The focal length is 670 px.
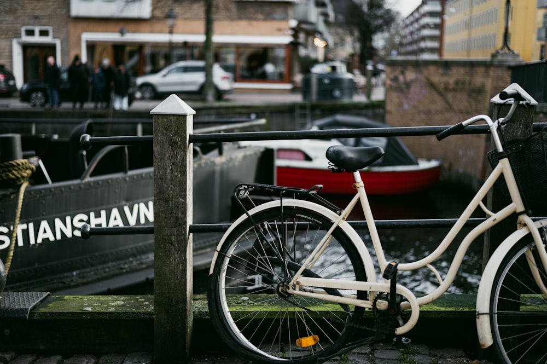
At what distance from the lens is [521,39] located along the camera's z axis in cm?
1848

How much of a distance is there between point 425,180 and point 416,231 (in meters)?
3.92

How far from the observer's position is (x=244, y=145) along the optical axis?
9.51 meters

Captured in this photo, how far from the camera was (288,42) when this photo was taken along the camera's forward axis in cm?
3669

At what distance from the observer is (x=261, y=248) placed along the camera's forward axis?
3.07 metres

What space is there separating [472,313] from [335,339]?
71 centimetres

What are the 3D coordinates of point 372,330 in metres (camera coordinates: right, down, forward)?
(0.43, 0.65, 2.91)

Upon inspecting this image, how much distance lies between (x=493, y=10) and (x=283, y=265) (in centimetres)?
1913

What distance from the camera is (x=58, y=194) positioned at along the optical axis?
20.8 feet

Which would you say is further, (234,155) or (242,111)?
(242,111)

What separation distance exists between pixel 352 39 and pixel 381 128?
6335cm

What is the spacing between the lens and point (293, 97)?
32344mm

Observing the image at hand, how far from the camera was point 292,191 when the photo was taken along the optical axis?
2.94 m

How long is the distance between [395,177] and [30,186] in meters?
13.5

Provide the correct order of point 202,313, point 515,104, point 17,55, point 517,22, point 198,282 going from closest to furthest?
point 515,104
point 202,313
point 198,282
point 517,22
point 17,55

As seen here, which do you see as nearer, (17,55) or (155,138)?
(155,138)

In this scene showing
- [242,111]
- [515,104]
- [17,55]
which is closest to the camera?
[515,104]

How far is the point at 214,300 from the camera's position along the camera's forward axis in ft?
10.2

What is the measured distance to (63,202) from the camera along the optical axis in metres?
6.39

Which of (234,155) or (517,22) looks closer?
(234,155)

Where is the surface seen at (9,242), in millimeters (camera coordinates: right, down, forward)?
(-2237, 510, 5645)

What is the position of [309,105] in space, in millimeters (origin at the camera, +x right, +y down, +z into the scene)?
(1369, -2925, 25438)

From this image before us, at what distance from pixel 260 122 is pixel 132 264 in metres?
3.48
